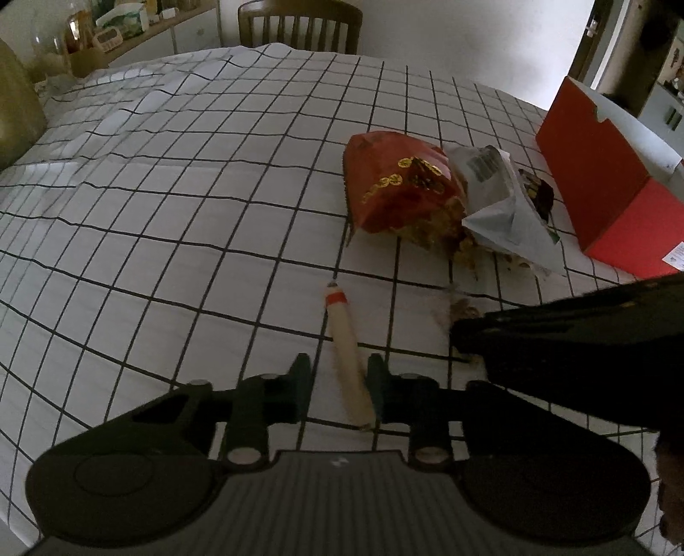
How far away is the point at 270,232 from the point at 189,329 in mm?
87

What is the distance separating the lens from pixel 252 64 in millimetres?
383

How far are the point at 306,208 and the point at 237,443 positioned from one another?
190mm

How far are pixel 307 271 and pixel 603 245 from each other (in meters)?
0.263

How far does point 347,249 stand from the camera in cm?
21.3

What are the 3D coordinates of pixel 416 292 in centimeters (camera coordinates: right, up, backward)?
(5.0, -0.4, -20.0)

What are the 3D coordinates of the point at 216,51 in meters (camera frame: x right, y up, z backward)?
(-0.208, 0.402, -0.410)

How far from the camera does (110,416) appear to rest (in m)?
0.141

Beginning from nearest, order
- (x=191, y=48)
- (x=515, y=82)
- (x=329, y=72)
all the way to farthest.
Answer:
1. (x=329, y=72)
2. (x=191, y=48)
3. (x=515, y=82)

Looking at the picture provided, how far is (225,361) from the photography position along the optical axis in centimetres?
16.8

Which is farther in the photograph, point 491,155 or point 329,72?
point 329,72

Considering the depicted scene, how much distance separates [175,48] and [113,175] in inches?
28.97

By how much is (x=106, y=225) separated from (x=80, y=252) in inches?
1.27

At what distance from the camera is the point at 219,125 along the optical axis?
0.943 ft

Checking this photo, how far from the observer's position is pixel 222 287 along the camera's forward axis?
7.54 inches

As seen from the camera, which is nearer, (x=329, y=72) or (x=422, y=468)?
(x=422, y=468)

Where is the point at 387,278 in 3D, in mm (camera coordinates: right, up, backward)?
(32, 6, -204)

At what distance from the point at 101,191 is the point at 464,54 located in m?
1.142

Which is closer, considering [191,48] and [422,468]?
[422,468]

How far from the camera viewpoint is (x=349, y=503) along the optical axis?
47 millimetres

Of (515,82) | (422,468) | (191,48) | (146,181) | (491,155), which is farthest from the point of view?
(515,82)

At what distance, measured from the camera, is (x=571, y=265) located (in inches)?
8.87

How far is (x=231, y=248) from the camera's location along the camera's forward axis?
207 millimetres
